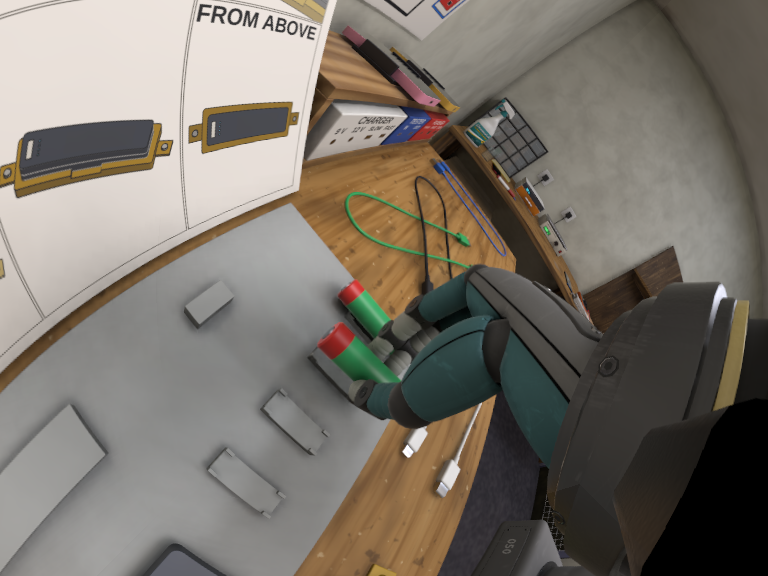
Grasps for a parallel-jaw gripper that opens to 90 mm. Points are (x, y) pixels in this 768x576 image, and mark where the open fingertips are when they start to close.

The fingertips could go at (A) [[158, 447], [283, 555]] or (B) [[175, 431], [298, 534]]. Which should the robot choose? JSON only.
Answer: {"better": "B", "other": "misses"}

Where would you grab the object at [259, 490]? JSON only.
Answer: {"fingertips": [[222, 509], [266, 456]]}

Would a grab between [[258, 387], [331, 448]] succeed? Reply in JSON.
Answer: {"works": true}

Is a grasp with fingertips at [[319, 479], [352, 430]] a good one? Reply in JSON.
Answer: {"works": false, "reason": "misses"}

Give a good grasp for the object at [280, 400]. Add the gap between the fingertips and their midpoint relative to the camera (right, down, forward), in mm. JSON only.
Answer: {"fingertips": [[273, 449], [312, 399]], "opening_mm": 40, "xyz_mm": [-52, 77, 147]}

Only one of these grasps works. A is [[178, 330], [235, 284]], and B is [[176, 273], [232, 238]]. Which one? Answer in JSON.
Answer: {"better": "A", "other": "misses"}

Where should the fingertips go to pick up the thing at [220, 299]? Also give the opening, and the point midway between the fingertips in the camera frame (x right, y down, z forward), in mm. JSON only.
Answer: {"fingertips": [[189, 282], [228, 331]], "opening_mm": 36, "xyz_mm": [-99, 10, 142]}

